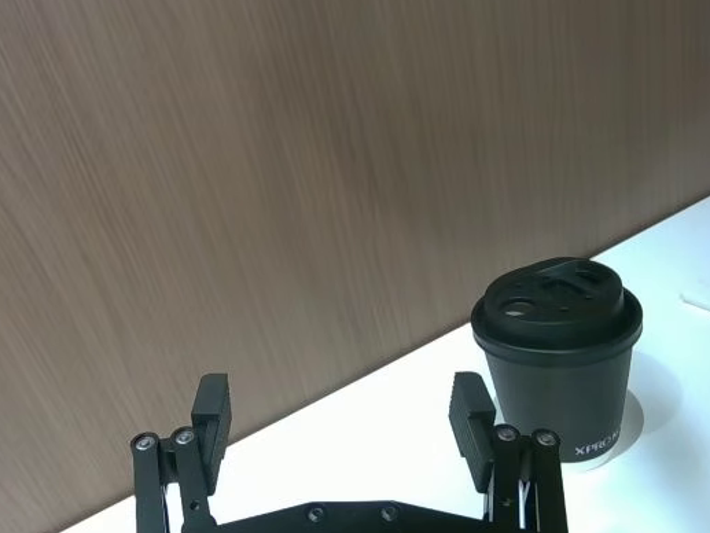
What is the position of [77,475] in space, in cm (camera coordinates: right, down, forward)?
(-19.7, 14.9, 36.6)

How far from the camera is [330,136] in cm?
38.7

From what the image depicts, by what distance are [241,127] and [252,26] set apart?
62 millimetres

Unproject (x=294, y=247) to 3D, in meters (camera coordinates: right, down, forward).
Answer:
(-0.045, -0.014, 0.399)

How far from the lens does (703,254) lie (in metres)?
0.504

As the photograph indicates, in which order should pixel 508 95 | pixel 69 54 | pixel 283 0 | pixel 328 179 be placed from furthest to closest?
pixel 508 95, pixel 328 179, pixel 283 0, pixel 69 54

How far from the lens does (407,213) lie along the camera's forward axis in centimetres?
43.7

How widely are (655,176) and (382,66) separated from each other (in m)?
0.338

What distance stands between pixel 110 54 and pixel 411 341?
1.041ft

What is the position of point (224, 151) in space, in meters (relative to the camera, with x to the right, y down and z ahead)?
(-0.086, -0.076, 0.355)

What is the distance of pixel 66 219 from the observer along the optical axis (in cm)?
31.9

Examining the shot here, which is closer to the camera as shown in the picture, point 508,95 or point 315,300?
point 315,300

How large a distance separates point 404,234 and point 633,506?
241 millimetres

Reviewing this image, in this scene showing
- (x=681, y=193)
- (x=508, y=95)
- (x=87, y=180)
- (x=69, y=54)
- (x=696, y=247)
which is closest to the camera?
(x=69, y=54)

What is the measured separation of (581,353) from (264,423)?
0.256 m

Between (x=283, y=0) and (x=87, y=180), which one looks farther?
(x=283, y=0)

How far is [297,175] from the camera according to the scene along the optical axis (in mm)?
384

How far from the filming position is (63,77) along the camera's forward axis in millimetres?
299

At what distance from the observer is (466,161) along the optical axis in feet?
1.478

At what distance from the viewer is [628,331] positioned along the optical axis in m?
0.276

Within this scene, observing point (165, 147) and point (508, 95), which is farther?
point (508, 95)

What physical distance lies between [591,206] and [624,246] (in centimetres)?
5.6

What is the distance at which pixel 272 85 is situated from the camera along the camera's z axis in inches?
14.09
